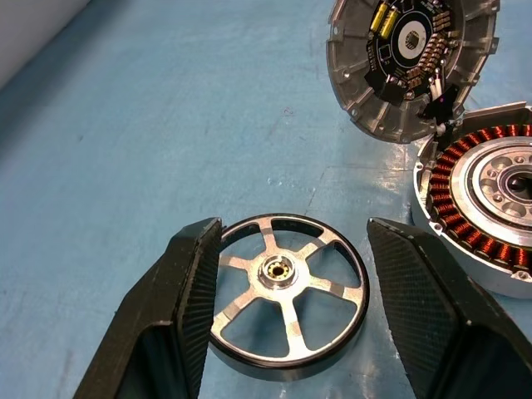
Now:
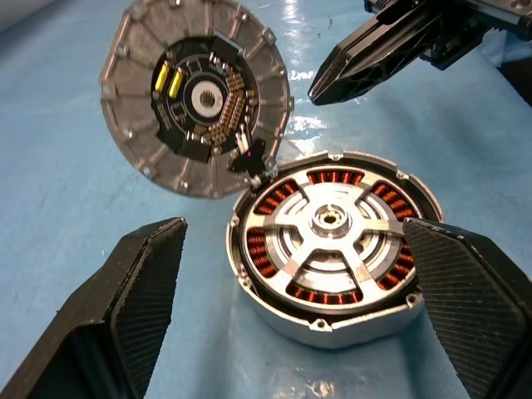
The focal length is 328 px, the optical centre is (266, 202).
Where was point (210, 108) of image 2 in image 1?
[413, 50]
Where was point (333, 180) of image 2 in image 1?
[527, 135]
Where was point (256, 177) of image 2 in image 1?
[442, 124]
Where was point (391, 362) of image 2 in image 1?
out of view
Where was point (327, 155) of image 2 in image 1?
[523, 105]
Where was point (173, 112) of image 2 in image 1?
[380, 54]
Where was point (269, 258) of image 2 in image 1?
[456, 206]
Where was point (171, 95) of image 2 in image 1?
[383, 35]
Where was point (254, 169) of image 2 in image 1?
[442, 115]
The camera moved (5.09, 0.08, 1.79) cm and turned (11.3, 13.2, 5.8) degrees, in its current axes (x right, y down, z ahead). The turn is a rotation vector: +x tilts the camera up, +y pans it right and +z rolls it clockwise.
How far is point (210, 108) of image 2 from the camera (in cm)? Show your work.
Match in image 1: (413, 50)
Lens distortion: small
Without the rotation = (413, 50) rotated by (-11.3, -13.2, -5.8) degrees = (312, 121)
Parallax in x = 312 - 210 = 102 px
Pixels from centre = 312 - 266 = 46 px
Depth = (focal length * move right - pixels from centre * move ahead) / parallax = (328 * 5.09 - 46 * 1.79) / 102 = (1669.52 - 82.34) / 102 = 1587.18 / 102 = 15.6 cm
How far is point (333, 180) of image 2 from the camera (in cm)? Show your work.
Match in image 1: (527, 135)
Lens distortion: too large to triangulate
Estimated depth ≈ 16.6 cm
